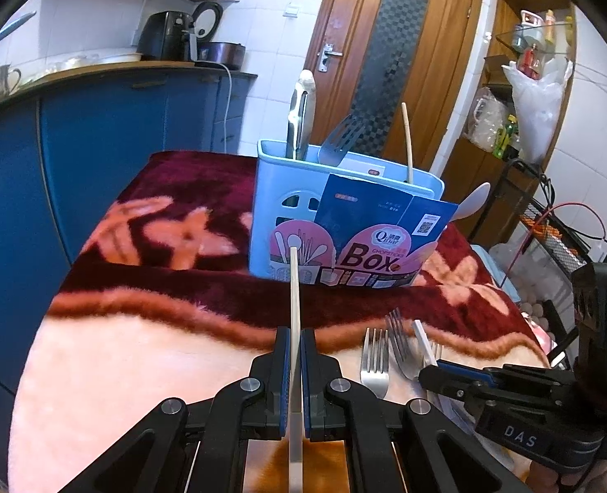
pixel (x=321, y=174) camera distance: 17 cm
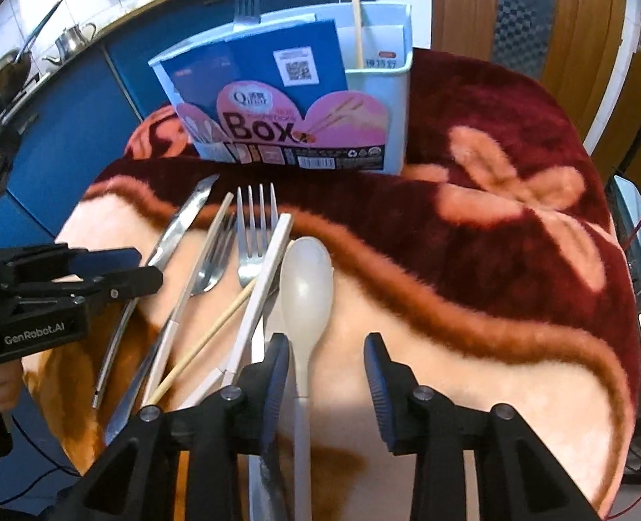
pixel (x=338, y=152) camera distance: 17 cm
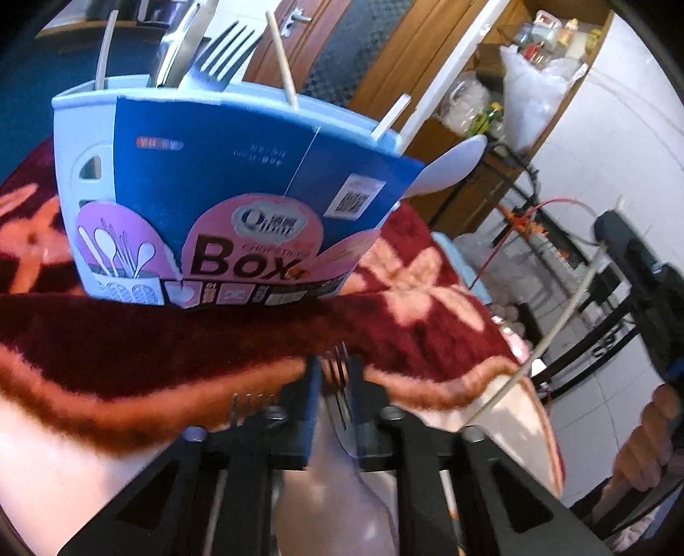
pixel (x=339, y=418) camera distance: 13 cm
